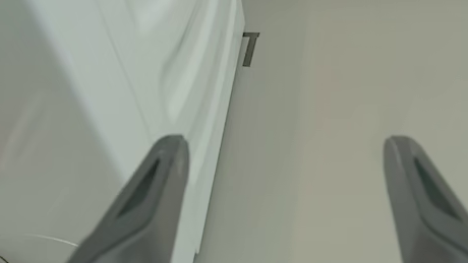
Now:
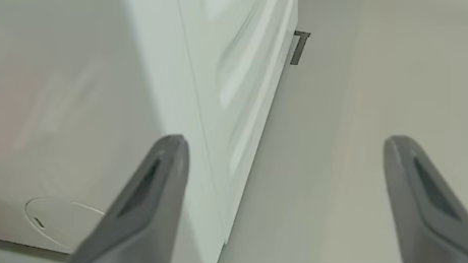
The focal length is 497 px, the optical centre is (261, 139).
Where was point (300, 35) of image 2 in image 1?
[249, 36]
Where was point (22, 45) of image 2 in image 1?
out of view
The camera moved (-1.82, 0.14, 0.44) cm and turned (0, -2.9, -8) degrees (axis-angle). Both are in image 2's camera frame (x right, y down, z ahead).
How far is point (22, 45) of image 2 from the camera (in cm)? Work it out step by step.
In image 1: out of view, so can't triangulate
Estimated depth ~ 27.9 cm
